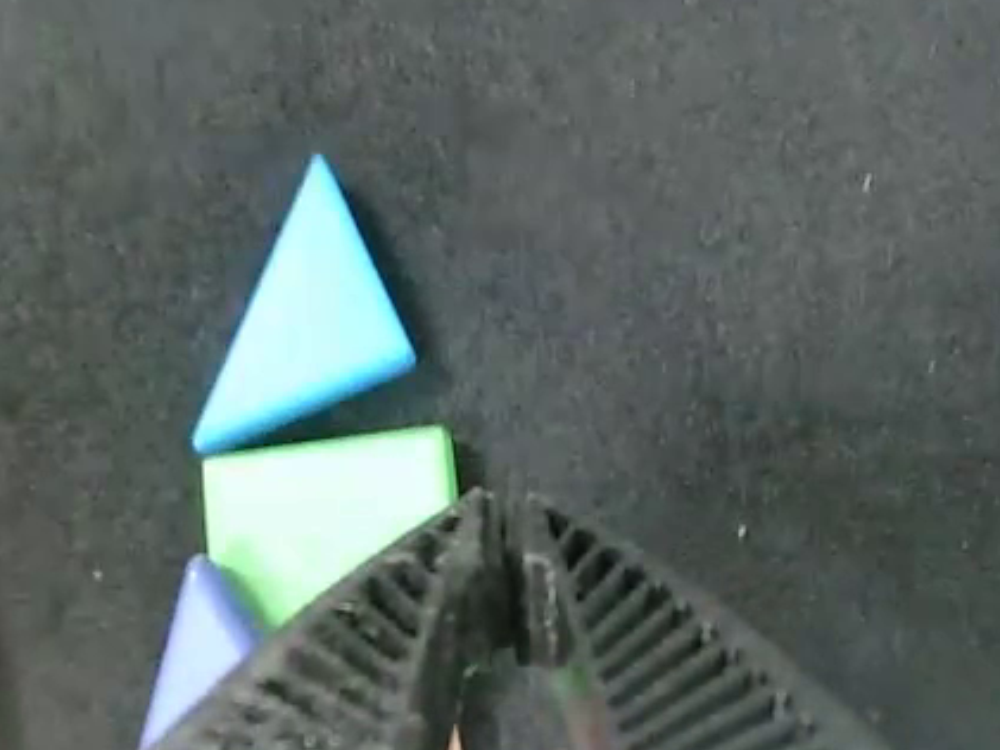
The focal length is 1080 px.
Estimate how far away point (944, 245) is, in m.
0.17
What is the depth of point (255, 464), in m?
0.16
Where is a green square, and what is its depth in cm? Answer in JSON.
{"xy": [298, 513], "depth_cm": 15.8}
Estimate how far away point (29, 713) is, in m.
0.16
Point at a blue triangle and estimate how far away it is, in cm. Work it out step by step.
Pixel: (317, 340)
Edges: (250, 300), (407, 368)
Size in the image = sqrt((407 - 250)^2 + (368 - 300)^2) = 171 px
Real size: about 2.6 cm
Depth = focal length * real size / size in the image = 1080 * 2.6 / 171 = 16.4 cm
